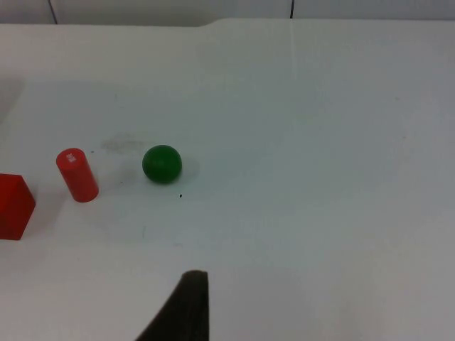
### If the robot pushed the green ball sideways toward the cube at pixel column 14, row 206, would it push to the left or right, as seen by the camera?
left

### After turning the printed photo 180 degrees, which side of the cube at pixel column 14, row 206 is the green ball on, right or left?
left

